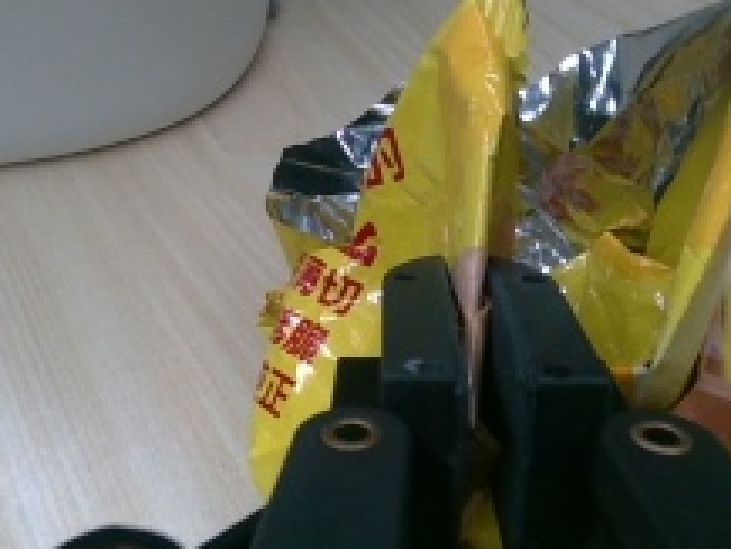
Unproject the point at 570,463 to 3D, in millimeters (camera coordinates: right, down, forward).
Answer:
(21, 19, 75)

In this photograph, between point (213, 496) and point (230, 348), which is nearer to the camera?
point (213, 496)

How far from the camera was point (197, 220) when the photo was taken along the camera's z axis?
0.22 metres

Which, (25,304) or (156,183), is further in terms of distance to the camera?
(156,183)

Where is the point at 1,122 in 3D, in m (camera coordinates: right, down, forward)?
(-0.110, -0.046, 0.224)

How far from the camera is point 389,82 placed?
24.7 centimetres

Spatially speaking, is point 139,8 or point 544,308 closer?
point 544,308

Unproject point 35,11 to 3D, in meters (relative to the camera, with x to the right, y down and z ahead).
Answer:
(-0.090, -0.072, 0.200)

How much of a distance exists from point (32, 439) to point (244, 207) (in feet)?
0.28

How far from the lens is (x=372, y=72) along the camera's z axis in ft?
0.82

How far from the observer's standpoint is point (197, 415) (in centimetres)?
18.7

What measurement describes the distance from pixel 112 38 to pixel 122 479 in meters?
0.12

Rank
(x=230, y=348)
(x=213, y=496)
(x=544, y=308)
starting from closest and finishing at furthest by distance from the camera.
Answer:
(x=544, y=308)
(x=213, y=496)
(x=230, y=348)

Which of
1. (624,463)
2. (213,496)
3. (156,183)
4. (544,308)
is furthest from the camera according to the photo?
(156,183)

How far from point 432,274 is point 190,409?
10.5 cm

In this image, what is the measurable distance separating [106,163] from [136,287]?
0.170ft

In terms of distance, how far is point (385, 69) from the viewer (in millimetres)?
250

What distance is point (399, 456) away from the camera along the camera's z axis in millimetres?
67

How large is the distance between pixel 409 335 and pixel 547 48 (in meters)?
0.19

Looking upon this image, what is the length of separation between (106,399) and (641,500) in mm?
160

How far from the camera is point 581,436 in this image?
7.4cm

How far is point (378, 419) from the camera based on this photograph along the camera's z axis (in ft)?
0.24

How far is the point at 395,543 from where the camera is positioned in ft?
0.19
